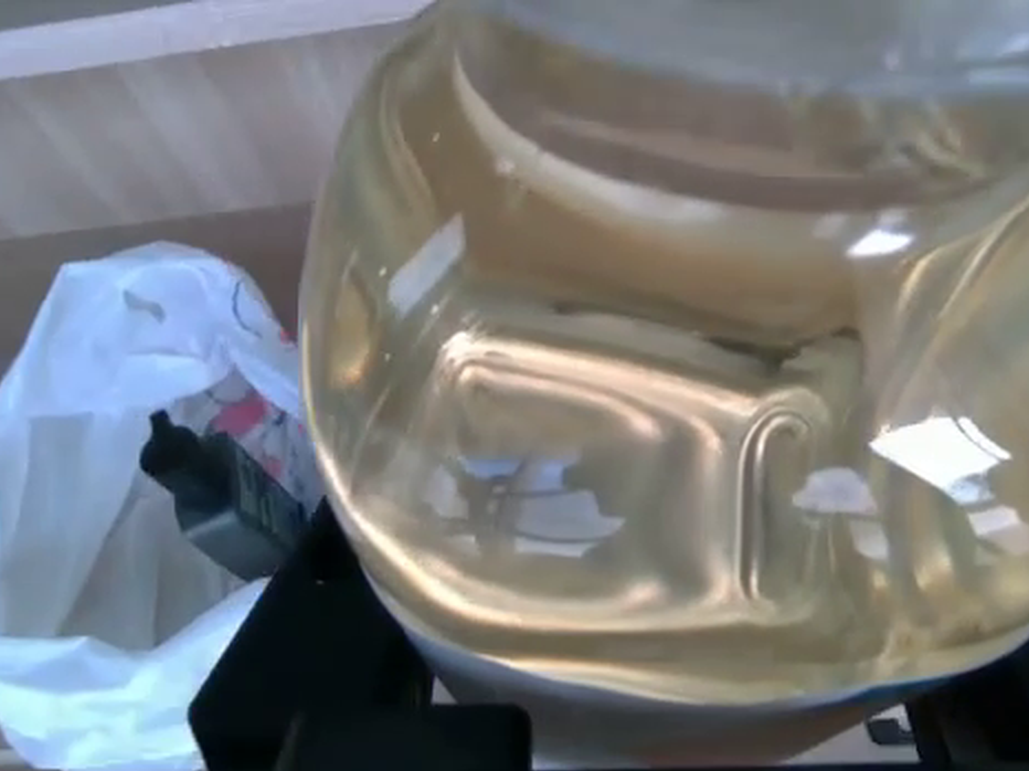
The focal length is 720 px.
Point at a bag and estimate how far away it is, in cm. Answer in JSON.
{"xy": [87, 610], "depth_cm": 47.3}
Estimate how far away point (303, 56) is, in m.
0.577
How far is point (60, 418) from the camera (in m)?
0.505
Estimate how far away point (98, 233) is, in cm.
72.4
